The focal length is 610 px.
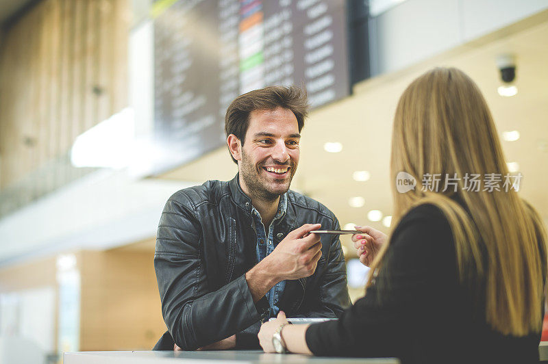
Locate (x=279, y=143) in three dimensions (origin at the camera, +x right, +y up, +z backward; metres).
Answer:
(0.01, 0.11, -1.71)

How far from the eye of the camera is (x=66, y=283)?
983 centimetres

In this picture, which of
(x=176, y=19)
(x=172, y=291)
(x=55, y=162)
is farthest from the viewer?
(x=55, y=162)

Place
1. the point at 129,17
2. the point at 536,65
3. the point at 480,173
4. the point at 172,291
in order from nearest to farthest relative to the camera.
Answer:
the point at 480,173
the point at 172,291
the point at 536,65
the point at 129,17

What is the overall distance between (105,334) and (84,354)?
28.0 ft

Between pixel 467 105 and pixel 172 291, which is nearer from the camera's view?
pixel 467 105

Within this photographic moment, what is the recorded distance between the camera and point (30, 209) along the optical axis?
1240 centimetres

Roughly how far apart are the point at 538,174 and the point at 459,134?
19.2 feet

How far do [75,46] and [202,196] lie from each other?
10.2 m

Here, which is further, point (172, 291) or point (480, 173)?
point (172, 291)

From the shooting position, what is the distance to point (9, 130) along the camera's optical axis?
13.8m

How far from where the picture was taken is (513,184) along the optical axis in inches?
48.1

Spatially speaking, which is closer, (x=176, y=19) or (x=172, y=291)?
(x=172, y=291)

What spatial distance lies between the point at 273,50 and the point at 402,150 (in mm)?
3239

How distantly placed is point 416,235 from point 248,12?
12.7ft

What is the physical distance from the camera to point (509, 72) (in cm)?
364

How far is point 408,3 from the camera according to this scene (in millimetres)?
3730

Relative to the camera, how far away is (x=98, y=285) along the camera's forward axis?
970cm

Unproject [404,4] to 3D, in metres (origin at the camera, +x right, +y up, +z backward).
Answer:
(0.80, 1.09, -3.76)

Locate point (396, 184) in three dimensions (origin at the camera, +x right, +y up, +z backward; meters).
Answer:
(0.25, 0.00, -1.24)

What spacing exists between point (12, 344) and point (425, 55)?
497 centimetres

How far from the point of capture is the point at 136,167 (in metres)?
5.96

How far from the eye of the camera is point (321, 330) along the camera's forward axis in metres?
1.18
